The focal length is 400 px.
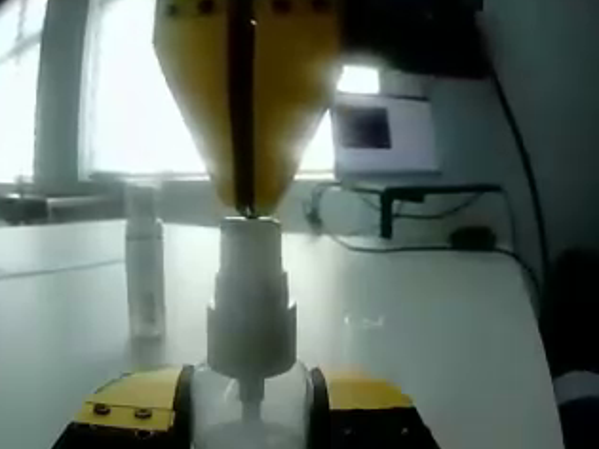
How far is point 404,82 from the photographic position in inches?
43.31

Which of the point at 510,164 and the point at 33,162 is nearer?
the point at 510,164

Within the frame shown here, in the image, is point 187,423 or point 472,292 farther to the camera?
point 472,292

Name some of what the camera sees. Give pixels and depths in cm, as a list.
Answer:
- pump bottle [248, 402]: 8.8 cm

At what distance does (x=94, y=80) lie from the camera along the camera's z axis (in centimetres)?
207.2

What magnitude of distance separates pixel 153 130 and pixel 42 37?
1.532 m

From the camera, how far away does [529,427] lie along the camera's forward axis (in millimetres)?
164

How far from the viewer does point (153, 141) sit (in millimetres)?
1890

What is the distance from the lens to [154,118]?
187.6cm

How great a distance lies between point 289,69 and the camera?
0.295ft

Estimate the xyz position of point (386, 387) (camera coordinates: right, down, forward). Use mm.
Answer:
(23, 41, 95)

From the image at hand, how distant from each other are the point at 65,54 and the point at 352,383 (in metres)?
2.857

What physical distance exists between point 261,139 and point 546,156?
1.130 m

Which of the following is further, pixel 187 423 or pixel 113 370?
pixel 113 370

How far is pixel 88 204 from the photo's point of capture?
1.755 metres

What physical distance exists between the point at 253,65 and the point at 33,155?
118.15 inches

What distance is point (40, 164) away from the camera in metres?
2.352

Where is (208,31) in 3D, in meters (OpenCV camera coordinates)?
(-0.020, -0.046, 0.087)
